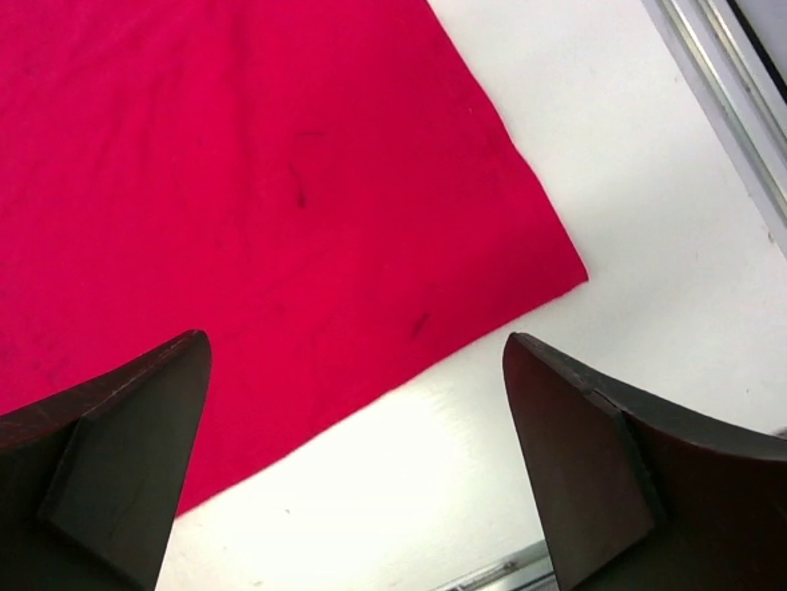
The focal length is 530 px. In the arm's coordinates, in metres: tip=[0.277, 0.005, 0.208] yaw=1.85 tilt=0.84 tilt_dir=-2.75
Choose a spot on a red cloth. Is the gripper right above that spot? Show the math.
Red cloth: at (242, 145)
Spot straight below the gripper: (391, 288)
Gap right in the picture ≈ -0.103 m
Gap up in the picture ≈ 0.098 m
Picture right, in the arm's axes = (cos(yaw), sin(yaw)) = (cos(1.85), sin(1.85)) = (-0.276, 0.961)
Picture up, in the arm's axes = (-sin(yaw), cos(yaw)) = (-0.961, -0.276)
Move = gap right · picture right + gap up · picture up = -0.103 · (-0.276, 0.961) + 0.098 · (-0.961, -0.276) = (-0.066, -0.126) m
Target = tip + move = (0.277, 0.005) + (-0.066, -0.126) = (0.211, -0.121) m
Distance to move = √((-0.066)² + (-0.126)²) = 0.142 m
Lined up (within 0.02 m)? 0.142 ≥ 0.02, so no
